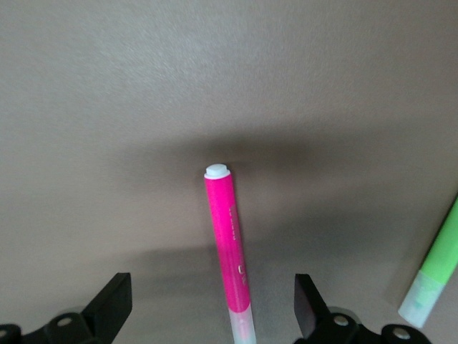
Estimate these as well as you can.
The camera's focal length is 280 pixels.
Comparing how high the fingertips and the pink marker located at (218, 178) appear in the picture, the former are lower.
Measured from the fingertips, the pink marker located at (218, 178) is 6 centimetres away.
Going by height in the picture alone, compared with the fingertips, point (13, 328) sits lower.
